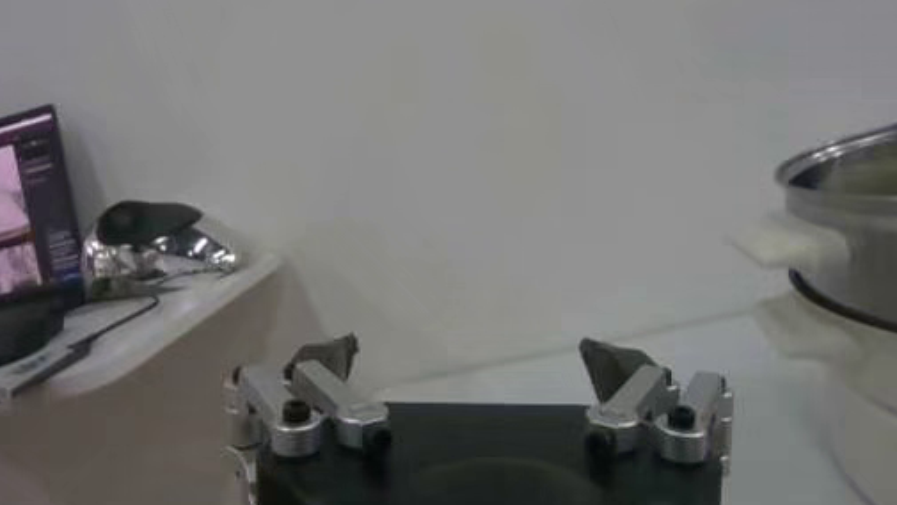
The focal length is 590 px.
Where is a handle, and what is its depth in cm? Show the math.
Position in the image: (785, 242)
Edge pixels: (732, 236), (847, 245)
Size in pixels = sqrt((847 - 732)**2 + (245 - 236)**2) = 115 px
Physical size ~ 6.4 cm
Distance from the camera = focal length * physical size / size in pixels = 590 * 6.4 / 115 = 32.8 cm
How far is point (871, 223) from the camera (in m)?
0.299
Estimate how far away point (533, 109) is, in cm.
64.4
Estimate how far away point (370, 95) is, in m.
0.660
